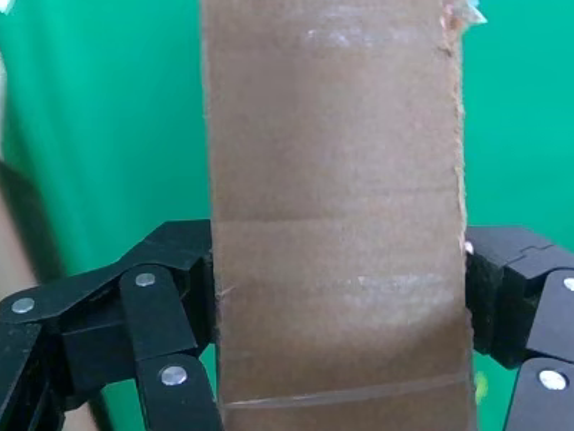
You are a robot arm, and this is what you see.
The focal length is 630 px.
Query: I'd like the distance from the camera to the point at <26, 79>. Measure in inches.
Result: 16.8 inches
Query: Depth of the point at <517, 205> from the viewer in inches?
Result: 20.1 inches
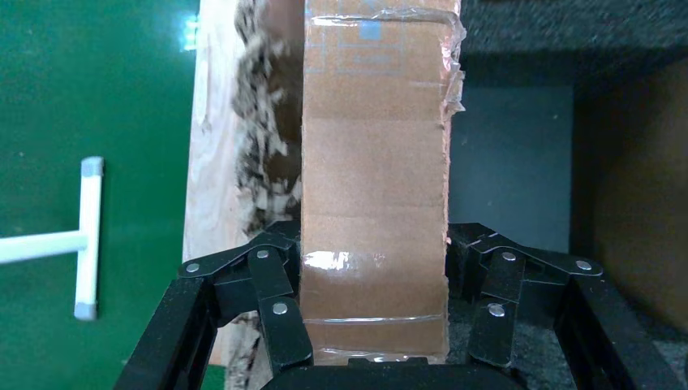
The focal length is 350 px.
Query: I'd like the distance from the camera to the point at <19, 189>. Measure in inches.
Result: 15.8 inches
Query: Depth of the point at <469, 218> from the viewer in inches?
Result: 12.9 inches
